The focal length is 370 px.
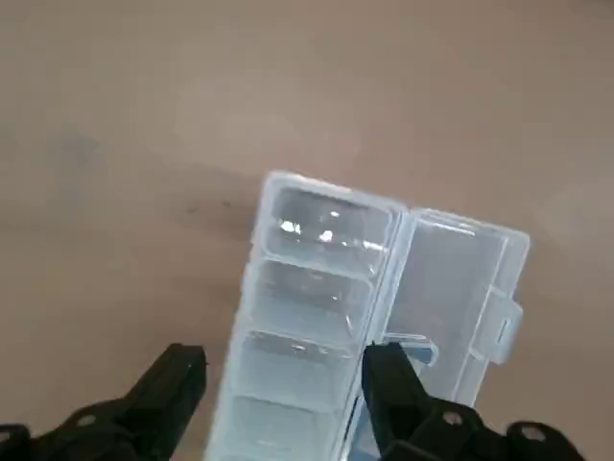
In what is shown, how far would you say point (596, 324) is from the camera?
39.1 centimetres

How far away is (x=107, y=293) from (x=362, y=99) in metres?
0.319

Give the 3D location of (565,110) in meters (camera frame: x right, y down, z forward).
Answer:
(0.246, -0.119, 0.354)

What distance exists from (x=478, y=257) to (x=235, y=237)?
241mm

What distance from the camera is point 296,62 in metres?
0.344

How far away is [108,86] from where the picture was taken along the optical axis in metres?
0.345

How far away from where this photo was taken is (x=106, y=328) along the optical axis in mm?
384

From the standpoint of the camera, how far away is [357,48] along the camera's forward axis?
1.122 feet

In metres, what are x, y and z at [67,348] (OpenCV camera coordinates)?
(-0.255, 0.120, 0.387)

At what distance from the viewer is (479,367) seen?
0.329m

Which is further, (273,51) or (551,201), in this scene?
(551,201)

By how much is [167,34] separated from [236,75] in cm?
7.2

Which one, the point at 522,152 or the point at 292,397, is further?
the point at 522,152

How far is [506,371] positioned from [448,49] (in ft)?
1.102

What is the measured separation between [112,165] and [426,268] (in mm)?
323

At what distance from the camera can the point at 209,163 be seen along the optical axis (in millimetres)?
358

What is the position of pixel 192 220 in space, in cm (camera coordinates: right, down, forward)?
(-11.6, -1.4, 36.7)

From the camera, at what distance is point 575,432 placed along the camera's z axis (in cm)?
41.2

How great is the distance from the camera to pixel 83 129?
35.1 cm

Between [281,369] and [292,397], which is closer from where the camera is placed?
[292,397]

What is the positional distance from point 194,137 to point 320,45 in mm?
146
